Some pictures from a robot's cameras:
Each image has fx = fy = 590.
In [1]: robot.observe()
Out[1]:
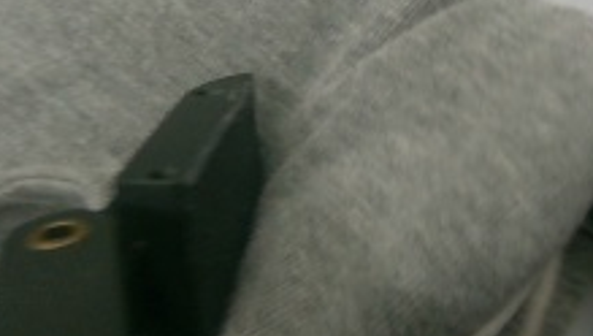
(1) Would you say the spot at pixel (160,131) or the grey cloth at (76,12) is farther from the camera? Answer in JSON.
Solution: {"result": "grey cloth at (76,12)"}
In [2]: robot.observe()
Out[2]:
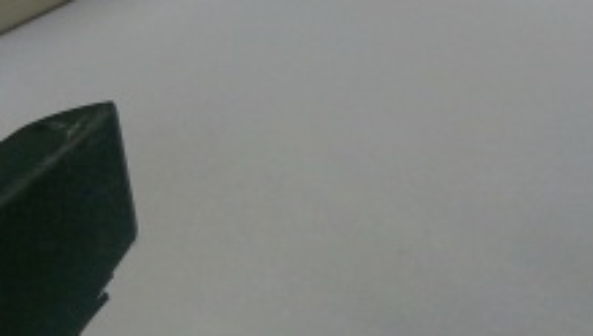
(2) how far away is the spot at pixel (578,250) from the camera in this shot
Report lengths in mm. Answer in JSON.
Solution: {"result_mm": 214}
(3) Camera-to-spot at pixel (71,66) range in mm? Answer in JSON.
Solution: {"result_mm": 375}
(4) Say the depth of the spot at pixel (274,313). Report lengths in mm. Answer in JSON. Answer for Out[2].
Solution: {"result_mm": 223}
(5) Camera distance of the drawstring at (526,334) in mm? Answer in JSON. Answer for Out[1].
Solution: {"result_mm": 80}
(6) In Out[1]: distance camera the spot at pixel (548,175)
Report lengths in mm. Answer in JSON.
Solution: {"result_mm": 73}
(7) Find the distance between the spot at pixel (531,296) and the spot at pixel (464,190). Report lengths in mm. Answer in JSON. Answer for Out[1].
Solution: {"result_mm": 20}
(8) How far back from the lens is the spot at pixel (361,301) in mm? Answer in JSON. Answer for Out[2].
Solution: {"result_mm": 218}
